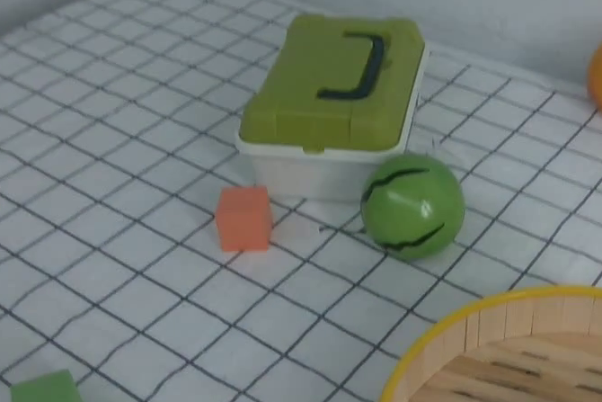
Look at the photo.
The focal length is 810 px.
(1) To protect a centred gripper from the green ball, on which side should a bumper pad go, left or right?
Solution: right
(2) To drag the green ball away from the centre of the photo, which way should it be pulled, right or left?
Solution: right
